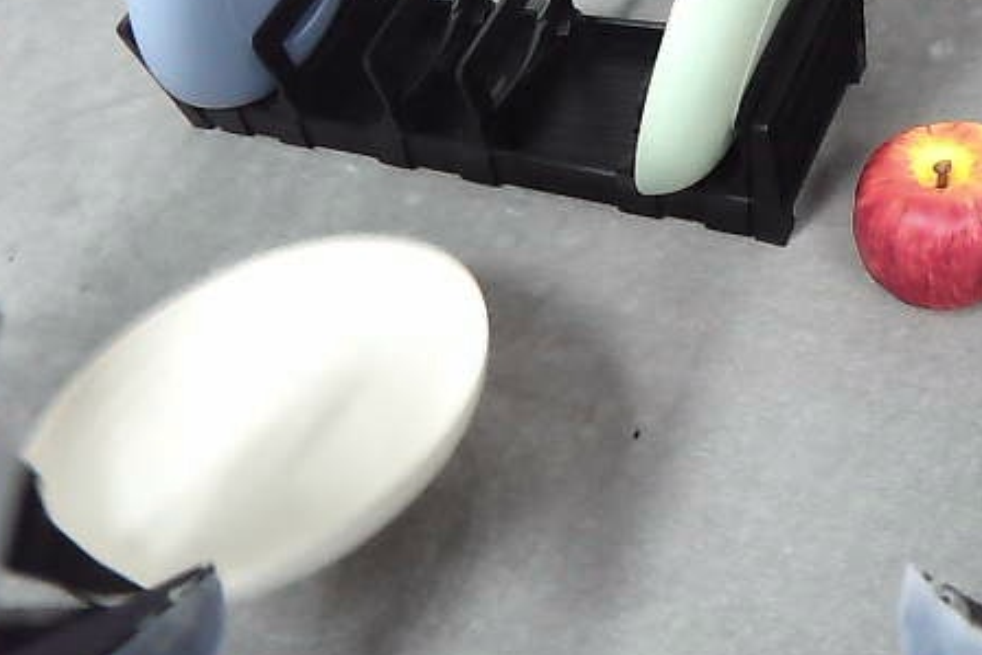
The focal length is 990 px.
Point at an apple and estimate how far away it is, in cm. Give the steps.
Location: (950, 191)
Edges: (946, 123), (946, 307)
Apparent size = 307 - 123 = 184 px
Physical size: about 7.4 cm
Depth = focal length * physical size / apparent size = 990 * 7.4 / 184 = 39.8 cm
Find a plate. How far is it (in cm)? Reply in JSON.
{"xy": [257, 426], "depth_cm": 45.6}
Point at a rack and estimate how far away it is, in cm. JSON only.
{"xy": [520, 88], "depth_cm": 53.4}
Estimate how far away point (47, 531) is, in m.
0.348
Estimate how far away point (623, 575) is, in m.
0.412
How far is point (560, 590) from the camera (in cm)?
41.6
